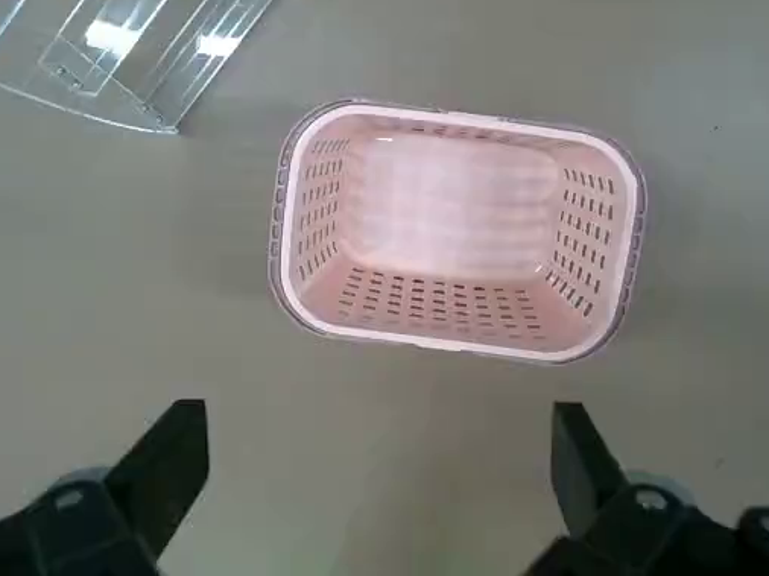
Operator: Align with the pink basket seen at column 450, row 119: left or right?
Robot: Right
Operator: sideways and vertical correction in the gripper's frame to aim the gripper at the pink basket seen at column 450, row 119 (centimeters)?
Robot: Right 3.1 cm and up 9.0 cm
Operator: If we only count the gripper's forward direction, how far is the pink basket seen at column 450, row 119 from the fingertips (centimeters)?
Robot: About 33.1 cm
